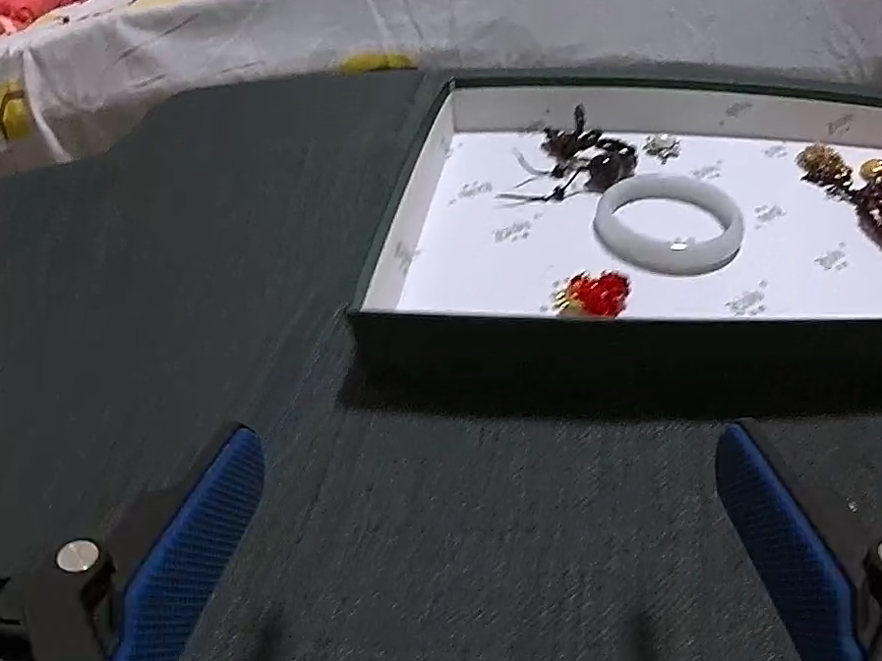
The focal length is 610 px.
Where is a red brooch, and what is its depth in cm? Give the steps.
Pixel: (588, 295)
Opposite edges: (556, 295), (627, 295)
Apparent span = 627 - 556 = 71 px
Real span: about 2.7 cm
Distance from the camera = focal length * real span / apparent span = 610 * 2.7 / 71 = 23.2 cm
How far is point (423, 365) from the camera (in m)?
0.195
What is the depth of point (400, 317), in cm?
18.3
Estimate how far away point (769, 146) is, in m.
0.335
